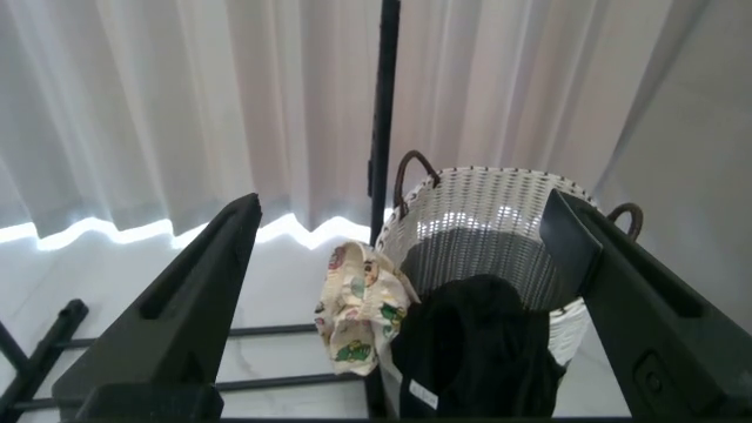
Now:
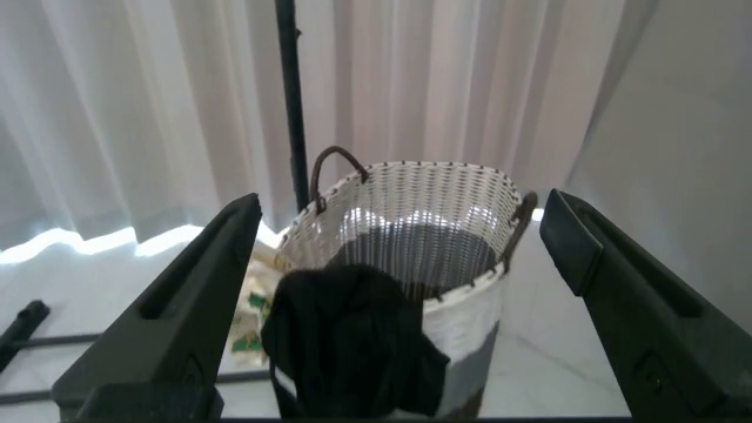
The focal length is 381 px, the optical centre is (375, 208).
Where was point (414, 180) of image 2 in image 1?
[479, 185]
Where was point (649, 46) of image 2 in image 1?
[687, 56]
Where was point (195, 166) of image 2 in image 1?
[234, 164]
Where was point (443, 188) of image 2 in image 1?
[506, 194]
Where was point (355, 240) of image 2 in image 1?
[419, 244]
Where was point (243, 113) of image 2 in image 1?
[286, 112]
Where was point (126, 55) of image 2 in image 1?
[172, 50]
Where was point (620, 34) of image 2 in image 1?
[658, 44]
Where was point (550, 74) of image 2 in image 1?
[588, 81]
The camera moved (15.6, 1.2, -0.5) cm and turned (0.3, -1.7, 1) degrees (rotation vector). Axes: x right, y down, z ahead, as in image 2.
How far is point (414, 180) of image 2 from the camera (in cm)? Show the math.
In image 1: (479, 185)
Lens distortion: small
With the camera's turn undone = (479, 185) rotated by (-0.3, 1.7, -1) degrees = (491, 185)
Shift in x = 491 - 414 = 77 px
Pixels from centre = 491 - 375 = 116 px
Depth = (focal length × move right - pixels from centre × move ahead) / shift = (381 × 15.6 - 116 × (-0.5)) / 77 = (5943.6 - (-58)) / 77 = 6001.6 / 77 = 77.9 cm
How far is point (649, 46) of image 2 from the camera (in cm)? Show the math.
In image 1: (687, 56)
Lens distortion: small
With the camera's turn undone = (687, 56) rotated by (-0.3, 1.7, -1) degrees = (703, 49)
Shift in x = 703 - 649 = 54 px
Pixels from centre = 703 - 375 = 328 px
Depth = (focal length × move right - pixels from centre × move ahead) / shift = (381 × 15.6 - 328 × (-0.5)) / 54 = (5943.6 - (-164)) / 54 = 6107.6 / 54 = 113.1 cm
